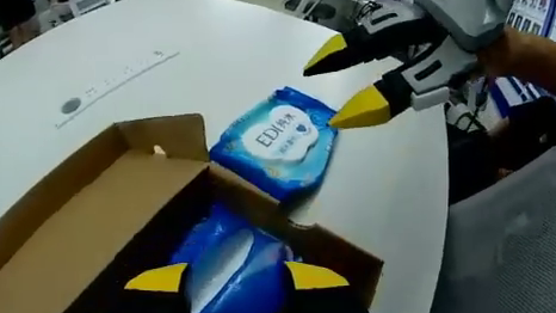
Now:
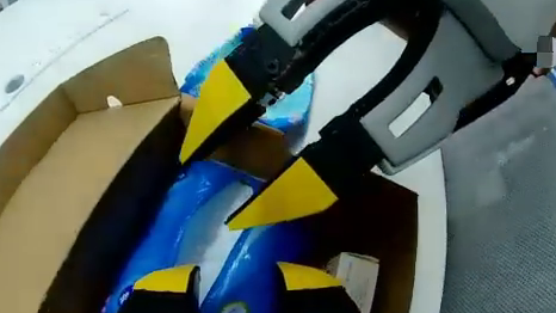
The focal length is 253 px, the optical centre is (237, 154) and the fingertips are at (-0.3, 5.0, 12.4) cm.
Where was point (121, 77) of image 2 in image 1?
[165, 135]
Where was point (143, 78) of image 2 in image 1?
[183, 141]
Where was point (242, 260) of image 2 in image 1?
[235, 287]
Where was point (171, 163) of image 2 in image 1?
[197, 212]
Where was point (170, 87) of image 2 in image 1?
[203, 153]
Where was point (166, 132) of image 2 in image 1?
[196, 187]
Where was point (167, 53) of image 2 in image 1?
[202, 127]
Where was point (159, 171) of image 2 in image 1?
[187, 214]
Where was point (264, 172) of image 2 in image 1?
[265, 227]
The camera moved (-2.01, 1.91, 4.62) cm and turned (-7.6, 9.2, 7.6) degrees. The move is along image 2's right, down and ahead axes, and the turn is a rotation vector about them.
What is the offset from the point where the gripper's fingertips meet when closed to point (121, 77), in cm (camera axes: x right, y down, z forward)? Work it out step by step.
In image 1: (165, 135)
Lens distortion: too large to triangulate
Depth by eye ≈ 15.7 cm
Right of the camera ≈ -8.1 cm
Down from the camera ≈ -5.4 cm
From the fingertips = (right, down, depth) - fingertips = (-8.1, -5.4, 15.7) - (-0.3, 5.0, 12.4) = (-7.8, -10.4, 3.3) cm
Would the fingertips close on that exact spot? no
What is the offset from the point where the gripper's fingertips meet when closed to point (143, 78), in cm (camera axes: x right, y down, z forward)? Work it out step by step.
In image 1: (183, 141)
Lens distortion: too large to triangulate
Depth by eye ≈ 14.9 cm
Right of the camera ≈ -6.0 cm
Down from the camera ≈ -4.9 cm
From the fingertips = (right, down, depth) - fingertips = (-6.0, -4.9, 14.9) - (-0.3, 5.0, 12.4) = (-5.7, -9.9, 2.5) cm
Would the fingertips close on that exact spot? no
